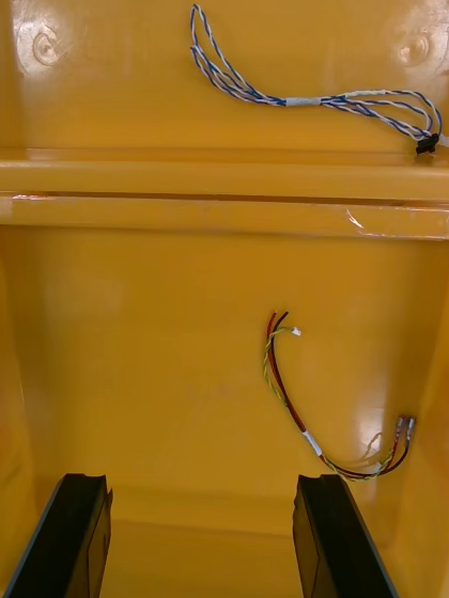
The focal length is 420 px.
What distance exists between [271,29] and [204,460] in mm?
300

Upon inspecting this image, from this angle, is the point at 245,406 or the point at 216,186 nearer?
the point at 216,186

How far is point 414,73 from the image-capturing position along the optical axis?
23.4cm

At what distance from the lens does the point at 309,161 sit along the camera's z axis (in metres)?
0.215

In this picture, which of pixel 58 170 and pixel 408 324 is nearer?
pixel 58 170

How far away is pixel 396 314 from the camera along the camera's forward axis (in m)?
0.286

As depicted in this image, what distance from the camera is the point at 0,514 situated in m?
0.308

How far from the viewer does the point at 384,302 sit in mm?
284

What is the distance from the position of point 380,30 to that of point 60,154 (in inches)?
7.44

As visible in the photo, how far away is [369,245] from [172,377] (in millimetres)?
164

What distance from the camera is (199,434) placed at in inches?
12.86

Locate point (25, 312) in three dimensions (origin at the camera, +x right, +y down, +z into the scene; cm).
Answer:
(-14.4, 1.0, 29.7)

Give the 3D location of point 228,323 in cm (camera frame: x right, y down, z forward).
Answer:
(0.2, 1.6, 29.3)

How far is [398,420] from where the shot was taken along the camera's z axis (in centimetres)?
31.5

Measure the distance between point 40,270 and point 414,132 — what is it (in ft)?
0.829

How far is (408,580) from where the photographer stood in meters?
0.333

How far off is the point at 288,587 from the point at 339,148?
1.032 ft

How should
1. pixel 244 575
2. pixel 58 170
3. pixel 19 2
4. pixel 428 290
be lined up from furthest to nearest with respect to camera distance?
pixel 244 575 > pixel 428 290 > pixel 19 2 > pixel 58 170

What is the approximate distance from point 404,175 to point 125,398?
0.240 m

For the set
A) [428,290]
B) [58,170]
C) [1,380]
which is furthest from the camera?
[1,380]

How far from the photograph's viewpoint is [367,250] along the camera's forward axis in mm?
271

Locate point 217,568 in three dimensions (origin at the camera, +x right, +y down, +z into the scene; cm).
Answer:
(-0.6, 20.9, 33.3)

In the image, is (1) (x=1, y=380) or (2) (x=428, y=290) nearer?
(2) (x=428, y=290)
